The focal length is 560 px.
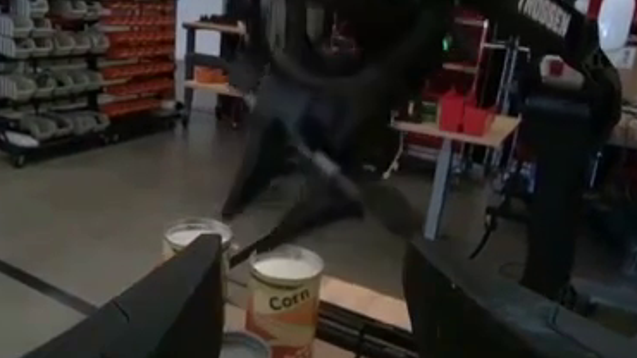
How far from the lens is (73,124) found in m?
4.456

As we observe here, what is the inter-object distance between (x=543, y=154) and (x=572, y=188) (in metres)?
0.045

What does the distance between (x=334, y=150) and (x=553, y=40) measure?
23.7 cm

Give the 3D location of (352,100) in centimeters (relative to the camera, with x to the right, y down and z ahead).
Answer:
(2.0, -4.9, 35.3)

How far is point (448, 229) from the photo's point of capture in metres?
3.557

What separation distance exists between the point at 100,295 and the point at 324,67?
242.3cm

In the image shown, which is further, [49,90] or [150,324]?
[49,90]

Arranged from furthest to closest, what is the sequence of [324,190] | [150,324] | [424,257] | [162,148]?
[162,148] > [324,190] > [424,257] > [150,324]

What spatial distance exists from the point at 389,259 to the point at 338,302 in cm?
226.9

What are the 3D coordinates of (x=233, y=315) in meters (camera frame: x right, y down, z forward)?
(-0.092, 0.146, 0.591)

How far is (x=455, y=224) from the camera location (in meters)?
3.631

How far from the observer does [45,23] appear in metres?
4.169

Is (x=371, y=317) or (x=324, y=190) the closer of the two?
(x=324, y=190)

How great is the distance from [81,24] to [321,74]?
4783mm

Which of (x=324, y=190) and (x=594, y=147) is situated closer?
(x=324, y=190)

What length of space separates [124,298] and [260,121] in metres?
0.325

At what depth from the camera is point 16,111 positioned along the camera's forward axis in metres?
4.205

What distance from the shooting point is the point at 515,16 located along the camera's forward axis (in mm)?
432

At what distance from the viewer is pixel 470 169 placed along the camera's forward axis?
4719 millimetres

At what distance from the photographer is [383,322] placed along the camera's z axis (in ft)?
2.863

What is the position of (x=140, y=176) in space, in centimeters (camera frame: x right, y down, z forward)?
(-132.3, -1.9, 404.0)

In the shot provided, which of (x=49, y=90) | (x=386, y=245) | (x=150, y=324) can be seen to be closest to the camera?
(x=150, y=324)

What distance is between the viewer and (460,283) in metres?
0.086
